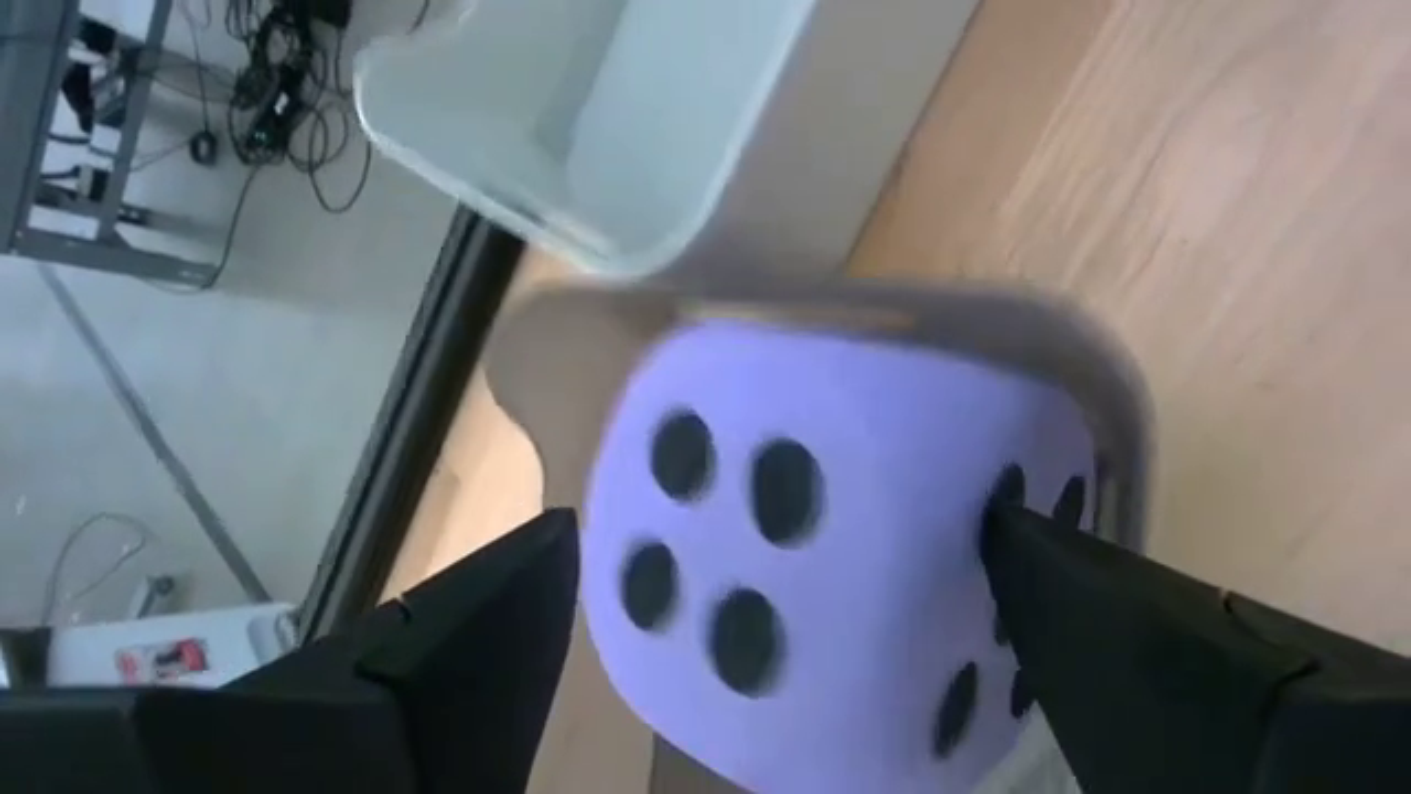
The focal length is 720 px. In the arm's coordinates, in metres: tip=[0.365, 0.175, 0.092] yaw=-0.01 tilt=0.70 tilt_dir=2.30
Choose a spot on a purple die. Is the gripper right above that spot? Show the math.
Purple die: at (816, 552)
Going straight down, the gripper lands at: (806, 527)
Gap right in the picture ≈ 0.002 m
Gap up in the picture ≈ -0.004 m
Picture right, in the arm's axes = (cos(yaw), sin(yaw)) = (cos(-0.01), sin(-0.01)) = (1.000, -0.010)
Picture up, in the arm's axes = (-sin(yaw), cos(yaw)) = (0.010, 1.000)
Move = gap right × picture right + gap up × picture up = 0.002 × (1.000, -0.010) + (-0.004) × (0.010, 1.000) = (0.002, -0.004) m
Goal = tip + move = (0.365, 0.175) + (0.002, -0.004) = (0.367, 0.171) m
Distance to move = √(0.002² + (-0.004)²) = 0.004 m
Lined up (within 0.02 m)? 0.004 < 0.02, so yes
